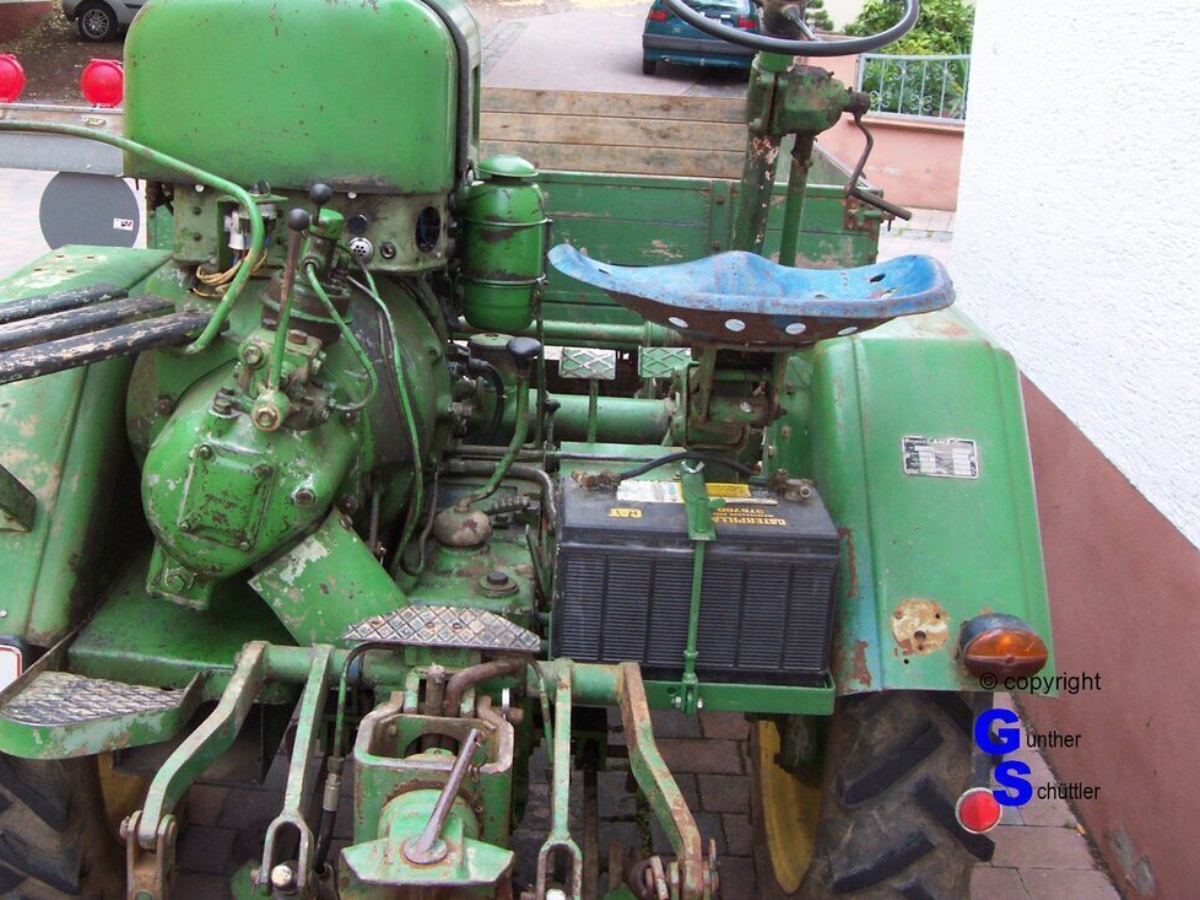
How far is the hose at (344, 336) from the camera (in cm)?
202.0
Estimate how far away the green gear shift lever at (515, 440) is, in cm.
203.0
